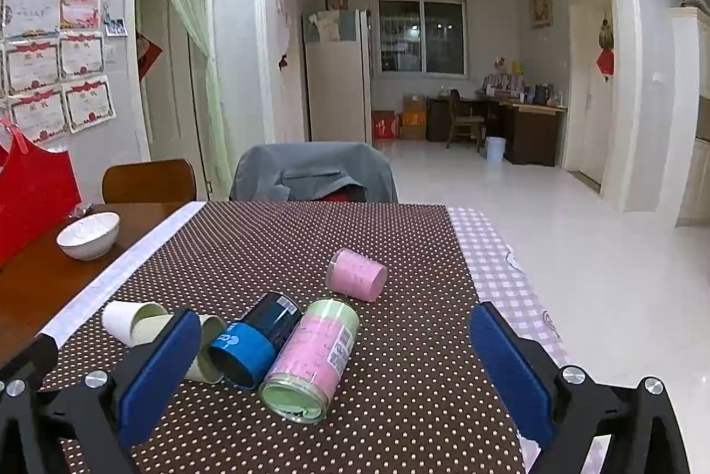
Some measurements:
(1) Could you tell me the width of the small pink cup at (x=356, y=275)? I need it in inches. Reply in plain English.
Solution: A grasp on the small pink cup at (x=356, y=275) requires a jaw opening of about 3.2 in.
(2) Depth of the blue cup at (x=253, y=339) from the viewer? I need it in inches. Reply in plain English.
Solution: In camera coordinates, the blue cup at (x=253, y=339) has a depth of 12.6 in.
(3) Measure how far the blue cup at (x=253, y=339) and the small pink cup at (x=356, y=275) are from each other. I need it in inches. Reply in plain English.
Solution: The estimated distance from the small pink cup at (x=356, y=275) to the blue cup at (x=253, y=339) is 6.8 in.
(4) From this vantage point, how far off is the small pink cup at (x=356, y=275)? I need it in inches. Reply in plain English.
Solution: Measured from the camera, the small pink cup at (x=356, y=275) is 17.4 in away.
